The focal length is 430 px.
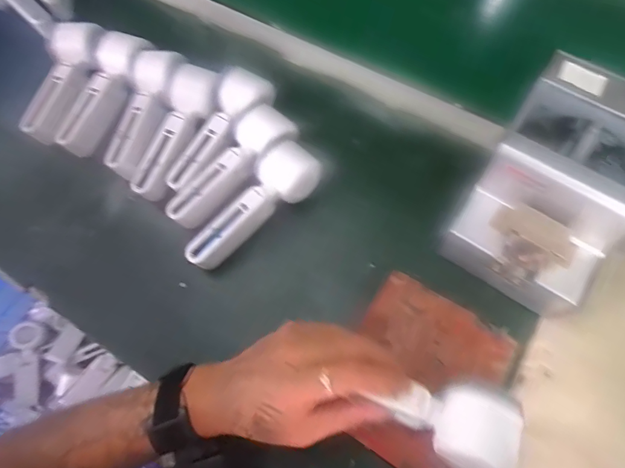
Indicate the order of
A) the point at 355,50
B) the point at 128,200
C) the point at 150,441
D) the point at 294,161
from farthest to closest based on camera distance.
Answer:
the point at 355,50, the point at 128,200, the point at 294,161, the point at 150,441

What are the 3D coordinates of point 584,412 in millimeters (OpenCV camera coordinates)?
(250, 163, 391)

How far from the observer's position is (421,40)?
1239 millimetres

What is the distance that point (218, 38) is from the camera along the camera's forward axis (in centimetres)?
53.0

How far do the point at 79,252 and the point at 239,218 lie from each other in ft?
0.674

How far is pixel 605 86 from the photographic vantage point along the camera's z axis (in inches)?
13.21

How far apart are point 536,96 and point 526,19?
46.49 inches

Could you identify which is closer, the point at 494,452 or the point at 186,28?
the point at 494,452

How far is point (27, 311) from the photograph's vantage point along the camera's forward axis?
91.2cm

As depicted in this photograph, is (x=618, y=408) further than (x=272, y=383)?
Yes

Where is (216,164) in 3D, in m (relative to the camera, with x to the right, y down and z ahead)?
(-0.103, -0.078, 0.476)

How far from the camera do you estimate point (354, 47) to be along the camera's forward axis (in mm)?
1185

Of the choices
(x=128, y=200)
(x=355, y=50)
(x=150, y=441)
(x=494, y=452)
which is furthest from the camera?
(x=355, y=50)

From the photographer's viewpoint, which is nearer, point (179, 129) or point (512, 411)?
point (512, 411)

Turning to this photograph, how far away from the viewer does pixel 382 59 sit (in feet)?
4.059

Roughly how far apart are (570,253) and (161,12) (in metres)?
0.608

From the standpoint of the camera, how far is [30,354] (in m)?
0.903

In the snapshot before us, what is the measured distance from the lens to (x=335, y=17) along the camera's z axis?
111.3 cm

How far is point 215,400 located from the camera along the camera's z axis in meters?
0.361

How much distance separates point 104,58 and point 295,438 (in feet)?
1.576

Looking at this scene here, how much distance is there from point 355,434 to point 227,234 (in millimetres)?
222

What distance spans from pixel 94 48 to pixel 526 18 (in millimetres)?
1280

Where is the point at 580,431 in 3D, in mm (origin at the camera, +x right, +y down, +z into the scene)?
(242, 177, 386)
